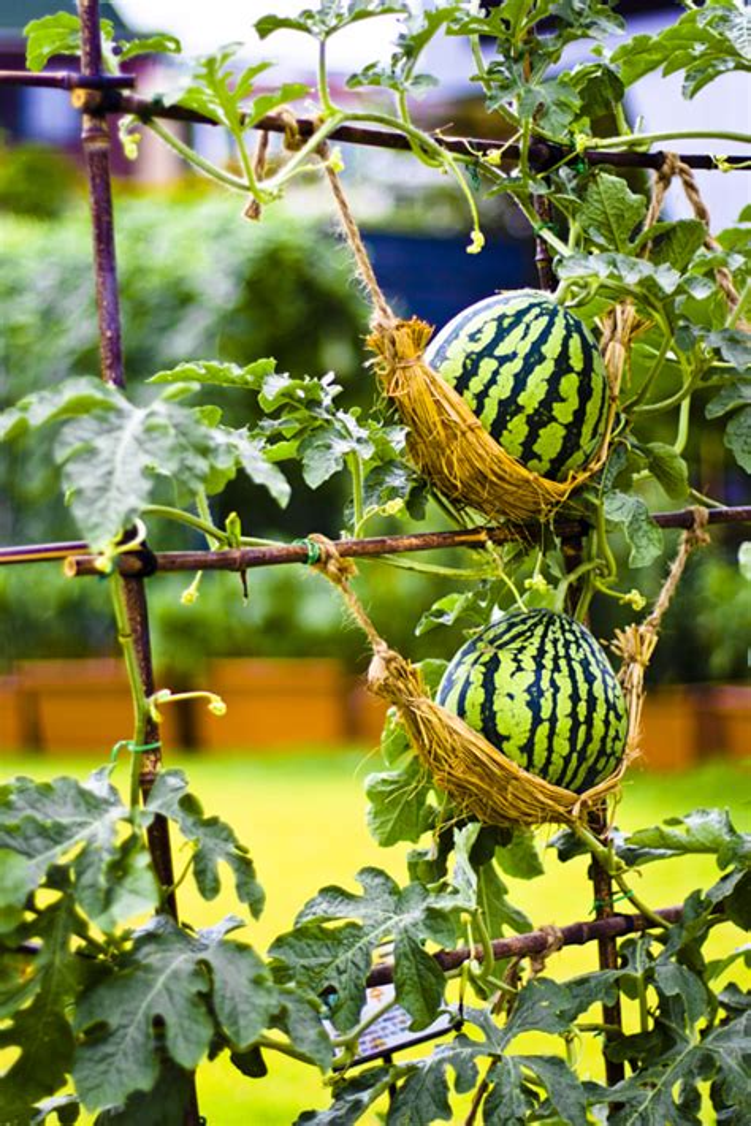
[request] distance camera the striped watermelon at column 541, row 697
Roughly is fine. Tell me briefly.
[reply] The range from the camera to the striped watermelon at column 541, row 697 is 2.2 m.
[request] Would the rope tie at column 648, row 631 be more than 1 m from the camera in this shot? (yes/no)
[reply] Yes.
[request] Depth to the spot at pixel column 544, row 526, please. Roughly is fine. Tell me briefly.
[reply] Along the camera's viewing axis, the spot at pixel column 544, row 526 is 2.3 m out.
